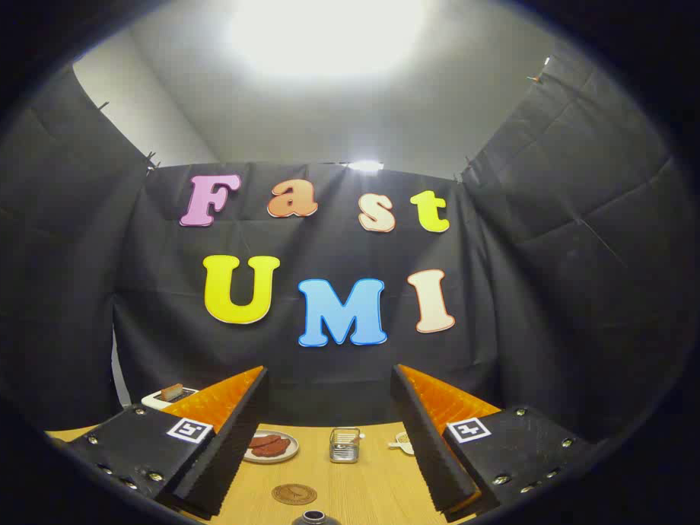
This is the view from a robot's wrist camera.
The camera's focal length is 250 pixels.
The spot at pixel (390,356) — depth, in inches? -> 32.6 inches
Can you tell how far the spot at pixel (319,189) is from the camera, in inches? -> 43.8 inches
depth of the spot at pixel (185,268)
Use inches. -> 34.9 inches
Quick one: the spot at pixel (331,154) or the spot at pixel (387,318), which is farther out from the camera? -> the spot at pixel (331,154)
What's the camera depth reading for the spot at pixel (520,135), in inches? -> 29.4 inches
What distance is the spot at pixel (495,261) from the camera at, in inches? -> 37.0 inches
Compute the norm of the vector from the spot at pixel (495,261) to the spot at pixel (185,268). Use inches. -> 51.9 inches
